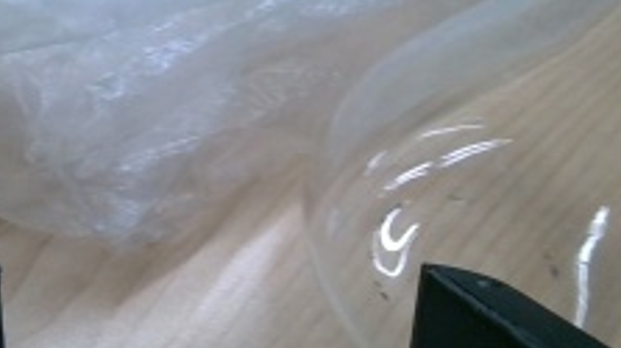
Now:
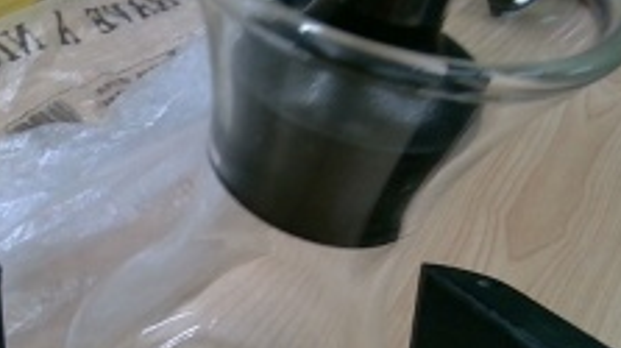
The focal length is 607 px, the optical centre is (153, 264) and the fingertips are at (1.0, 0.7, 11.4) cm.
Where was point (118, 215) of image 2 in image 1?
out of view
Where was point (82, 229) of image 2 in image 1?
[343, 0]
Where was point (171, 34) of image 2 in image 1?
out of view
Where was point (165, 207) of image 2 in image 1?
out of view
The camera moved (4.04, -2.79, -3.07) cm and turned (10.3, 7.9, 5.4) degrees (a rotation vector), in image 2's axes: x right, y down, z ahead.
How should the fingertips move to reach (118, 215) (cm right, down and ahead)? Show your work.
In image 1: out of view, so can't triangulate
Estimated depth: about 18.8 cm
Right of the camera = (x - centre x) * depth / focal length = (118 - 153) * 18.8 / 607 = -1.1 cm
Down from the camera = (y - centre y) * depth / focal length = (215 - 264) * 18.8 / 607 = -1.5 cm
Offset = (right, down, depth) - fingertips = (-1.1, -1.5, 18.8) - (1.0, 0.7, 11.4) = (-2.1, -2.2, 7.4) cm
Between the fingers? no
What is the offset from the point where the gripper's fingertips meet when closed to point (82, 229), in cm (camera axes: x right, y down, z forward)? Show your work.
In image 1: (343, 0)
Lens distortion: small
Without the rotation = (343, 0) rotated by (-10.3, -7.9, -5.4) degrees = (228, 116)
Disparity in x = 228 - 82 = 146 px
Pixels from centre = 228 - 153 = 75 px
Depth = (focal length * move right - pixels from centre * move ahead) / disparity = (607 * 4.04 - 75 * (-3.07)) / 146 = (2452.28 - (-230.25)) / 146 = 2682.53 / 146 = 18.4 cm
Right of the camera = (x - centre x) * depth / focal length = (82 - 153) * 18.4 / 607 = -2.2 cm
Down from the camera = (y - centre y) * depth / focal length = (229 - 264) * 18.4 / 607 = -1.1 cm
Offset = (right, down, depth) - fingertips = (-2.2, -1.1, 18.4) - (1.0, 0.7, 11.4) = (-3.2, -1.8, 7.0) cm
Between the fingers? no
